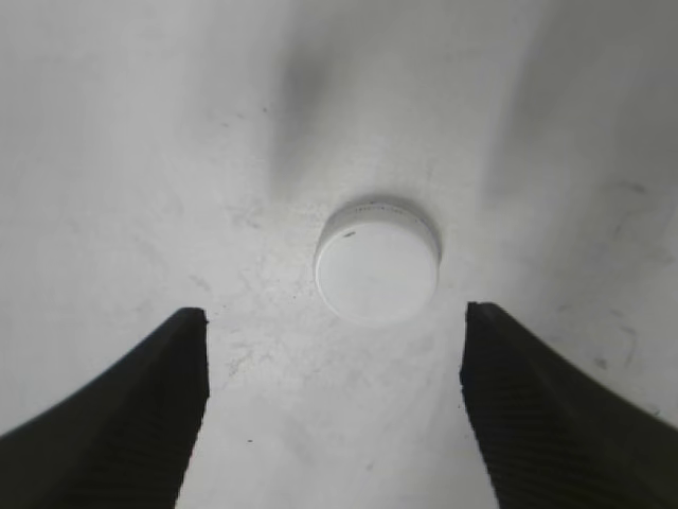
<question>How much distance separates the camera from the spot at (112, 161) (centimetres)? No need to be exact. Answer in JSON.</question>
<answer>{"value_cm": 17}</answer>
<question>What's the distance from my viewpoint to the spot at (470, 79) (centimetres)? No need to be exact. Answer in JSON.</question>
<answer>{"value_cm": 14}</answer>
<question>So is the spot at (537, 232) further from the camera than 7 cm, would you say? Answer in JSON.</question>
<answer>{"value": true}</answer>
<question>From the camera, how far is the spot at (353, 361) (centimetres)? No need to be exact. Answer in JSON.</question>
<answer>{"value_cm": 19}</answer>
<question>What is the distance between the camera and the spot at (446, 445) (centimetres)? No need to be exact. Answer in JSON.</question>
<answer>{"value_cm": 20}</answer>
